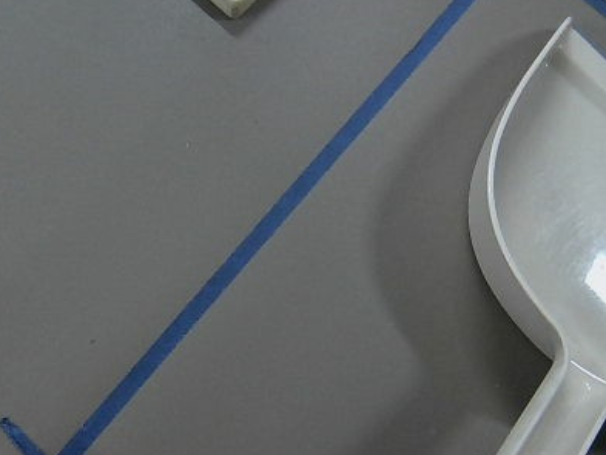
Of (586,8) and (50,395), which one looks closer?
(50,395)

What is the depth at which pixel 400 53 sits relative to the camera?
41.4cm

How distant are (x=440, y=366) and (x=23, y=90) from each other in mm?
266

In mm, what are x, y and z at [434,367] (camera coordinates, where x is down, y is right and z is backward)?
(74, 69, -380)

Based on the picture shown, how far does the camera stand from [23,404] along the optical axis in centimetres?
34.7

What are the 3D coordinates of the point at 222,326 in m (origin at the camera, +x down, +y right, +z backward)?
(0.051, -0.042, -0.369)

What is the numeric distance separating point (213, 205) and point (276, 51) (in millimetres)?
95

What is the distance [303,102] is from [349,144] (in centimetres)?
3.4

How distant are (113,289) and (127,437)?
0.248 ft

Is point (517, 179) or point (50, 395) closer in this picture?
point (50, 395)

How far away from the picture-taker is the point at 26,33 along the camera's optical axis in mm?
387

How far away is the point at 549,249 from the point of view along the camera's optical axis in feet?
1.318

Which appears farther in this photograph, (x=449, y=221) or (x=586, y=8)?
(x=586, y=8)

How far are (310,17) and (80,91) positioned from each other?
0.134 meters

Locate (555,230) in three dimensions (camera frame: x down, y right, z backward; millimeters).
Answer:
(2, 139, -404)

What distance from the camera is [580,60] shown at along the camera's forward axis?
0.420m

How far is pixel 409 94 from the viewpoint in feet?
1.345

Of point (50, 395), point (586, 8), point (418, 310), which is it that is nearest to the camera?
point (50, 395)

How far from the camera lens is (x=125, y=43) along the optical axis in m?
0.393

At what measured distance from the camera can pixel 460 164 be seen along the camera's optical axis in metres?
0.406

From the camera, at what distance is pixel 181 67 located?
1.295 feet

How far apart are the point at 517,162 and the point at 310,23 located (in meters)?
0.139

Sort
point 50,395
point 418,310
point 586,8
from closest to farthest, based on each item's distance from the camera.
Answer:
point 50,395 → point 418,310 → point 586,8
